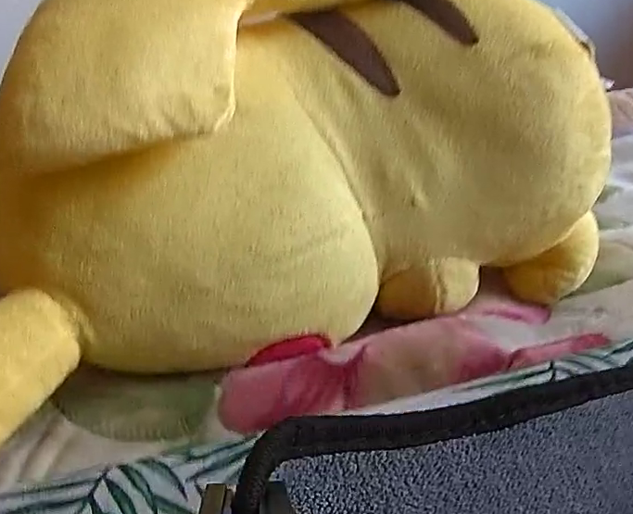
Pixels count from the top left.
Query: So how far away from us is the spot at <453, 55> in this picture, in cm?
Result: 35.8
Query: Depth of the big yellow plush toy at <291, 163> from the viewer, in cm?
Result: 33.0
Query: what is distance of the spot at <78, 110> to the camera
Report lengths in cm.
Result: 27.1
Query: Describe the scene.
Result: A large yellow plush toy with brown stripes on its back lies on fabric printed with pink flowers and green leaves. In the lower right, a grey textured item with a black edge is partly in view. A pale wall is visible behind the toy.
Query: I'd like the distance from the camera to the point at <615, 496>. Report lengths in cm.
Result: 18.2
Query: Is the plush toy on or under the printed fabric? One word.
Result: On
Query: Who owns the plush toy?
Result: I can't tell from the photo who owns it.
